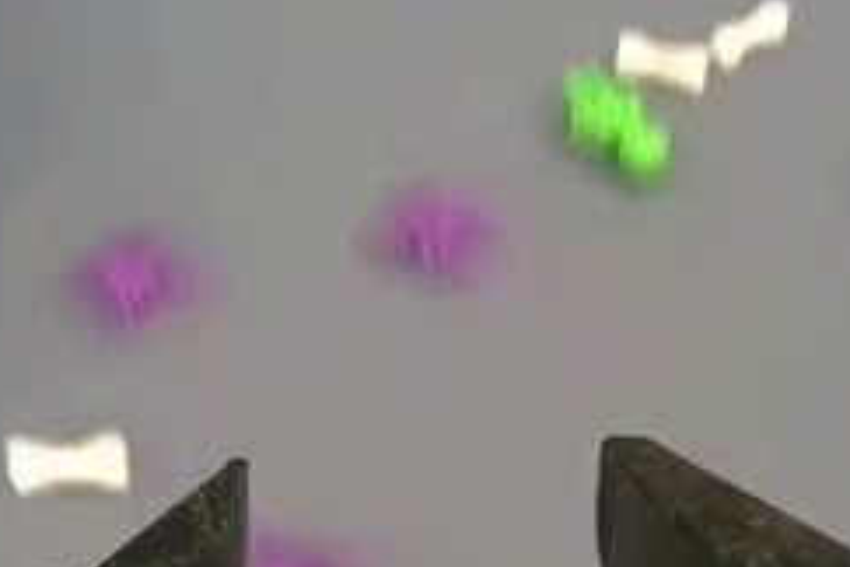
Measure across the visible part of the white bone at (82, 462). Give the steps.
Actual size ~ 2.5 cm
Opposite edges: (8, 466), (127, 461)
Apparent size = sqrt((127 - 8)**2 + (466 - 461)**2) = 119 px
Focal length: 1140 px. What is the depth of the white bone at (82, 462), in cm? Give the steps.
Distance = focal length * actual size / apparent size = 1140 * 2.5 / 119 = 23.9 cm
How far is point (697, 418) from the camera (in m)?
0.25
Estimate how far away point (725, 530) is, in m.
0.08
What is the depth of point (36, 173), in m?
0.29
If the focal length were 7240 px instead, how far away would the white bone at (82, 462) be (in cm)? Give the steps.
Distance = focal length * actual size / apparent size = 7240 * 2.5 / 119 = 152.1 cm
